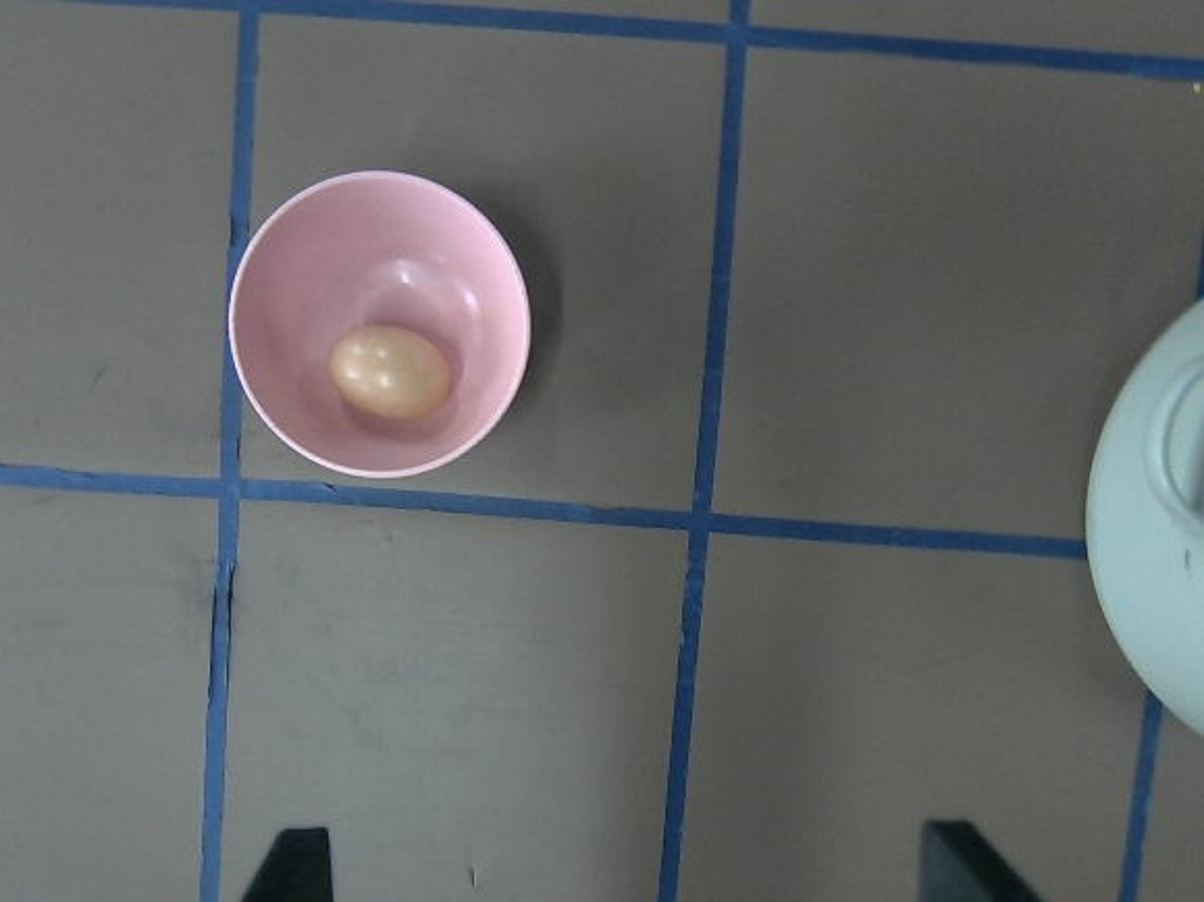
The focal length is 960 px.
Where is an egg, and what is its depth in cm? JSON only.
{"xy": [389, 373], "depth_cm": 44.8}
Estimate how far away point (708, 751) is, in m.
0.50
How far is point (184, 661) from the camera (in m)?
0.50
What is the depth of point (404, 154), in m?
0.48
